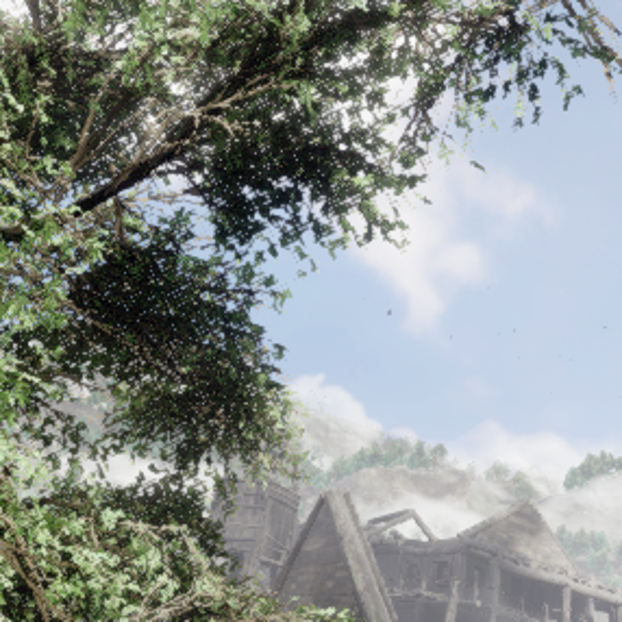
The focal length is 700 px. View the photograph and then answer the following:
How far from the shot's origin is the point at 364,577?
40.0ft

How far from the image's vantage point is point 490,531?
3537 cm

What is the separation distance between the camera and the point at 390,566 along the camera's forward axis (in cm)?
3747

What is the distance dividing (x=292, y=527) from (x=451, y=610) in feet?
35.2

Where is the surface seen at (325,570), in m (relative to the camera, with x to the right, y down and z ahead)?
(0.28, 5.60, 14.19)

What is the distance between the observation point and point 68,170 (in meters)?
2.87

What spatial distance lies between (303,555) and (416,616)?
17521 millimetres

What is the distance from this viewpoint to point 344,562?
13005 millimetres

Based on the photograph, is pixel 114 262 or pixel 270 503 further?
pixel 270 503

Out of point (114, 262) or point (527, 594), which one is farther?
point (527, 594)

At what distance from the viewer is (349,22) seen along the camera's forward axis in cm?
475

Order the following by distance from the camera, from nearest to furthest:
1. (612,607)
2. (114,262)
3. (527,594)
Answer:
1. (114,262)
2. (527,594)
3. (612,607)

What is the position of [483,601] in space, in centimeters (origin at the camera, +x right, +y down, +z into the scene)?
(833, 1435, 3316)

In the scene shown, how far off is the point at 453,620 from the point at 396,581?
752cm

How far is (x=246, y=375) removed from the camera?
6.64 m

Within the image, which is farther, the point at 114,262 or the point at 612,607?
the point at 612,607

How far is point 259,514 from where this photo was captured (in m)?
34.9

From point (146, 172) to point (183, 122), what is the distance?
0.41m

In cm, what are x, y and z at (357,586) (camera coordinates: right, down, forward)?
(82, 501, 1202)

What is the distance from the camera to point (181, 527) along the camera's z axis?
589 centimetres

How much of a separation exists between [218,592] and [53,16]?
5085 millimetres

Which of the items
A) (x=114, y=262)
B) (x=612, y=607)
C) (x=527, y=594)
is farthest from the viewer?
(x=612, y=607)

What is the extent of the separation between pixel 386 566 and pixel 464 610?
6526 mm
